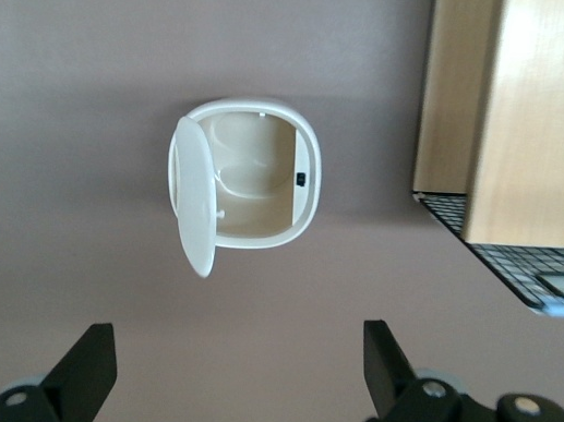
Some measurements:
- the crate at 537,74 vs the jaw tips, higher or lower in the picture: higher
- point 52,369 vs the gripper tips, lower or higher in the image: lower
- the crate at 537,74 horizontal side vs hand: right
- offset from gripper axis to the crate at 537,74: right by 208 mm and up by 106 mm
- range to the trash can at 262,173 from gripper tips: 348 mm
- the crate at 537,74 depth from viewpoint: 310 mm
